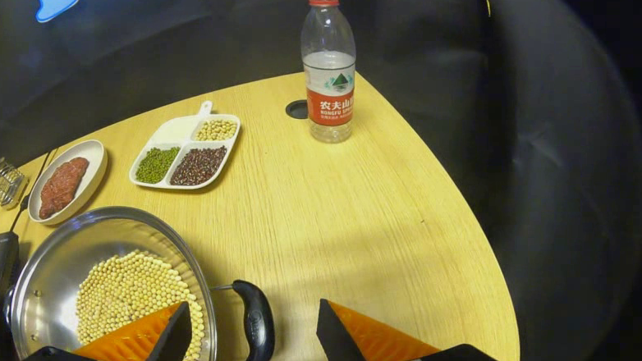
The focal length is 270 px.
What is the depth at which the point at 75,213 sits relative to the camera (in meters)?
0.29

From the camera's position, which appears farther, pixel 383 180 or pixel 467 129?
pixel 467 129

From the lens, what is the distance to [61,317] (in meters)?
0.16

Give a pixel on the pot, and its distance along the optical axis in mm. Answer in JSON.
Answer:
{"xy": [48, 299], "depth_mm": 156}

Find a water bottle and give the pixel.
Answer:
(328, 69)

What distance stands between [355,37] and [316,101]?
1.018ft

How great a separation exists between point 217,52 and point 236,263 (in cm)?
45.3

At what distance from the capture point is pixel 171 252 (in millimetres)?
214

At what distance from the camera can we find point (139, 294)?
0.21 metres

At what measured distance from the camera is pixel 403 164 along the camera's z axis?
32.9 cm

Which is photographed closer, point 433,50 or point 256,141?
point 256,141

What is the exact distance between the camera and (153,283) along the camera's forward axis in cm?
22.3

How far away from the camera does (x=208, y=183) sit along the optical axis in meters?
0.30

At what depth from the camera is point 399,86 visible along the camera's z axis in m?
0.59

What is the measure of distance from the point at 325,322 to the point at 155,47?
22.41 inches

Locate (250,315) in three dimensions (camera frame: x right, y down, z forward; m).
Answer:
(-0.045, 0.109, 0.159)

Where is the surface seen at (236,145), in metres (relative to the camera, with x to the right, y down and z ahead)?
(-0.123, -0.060, 0.370)

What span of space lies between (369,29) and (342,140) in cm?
34.2

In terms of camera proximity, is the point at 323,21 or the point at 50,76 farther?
the point at 50,76
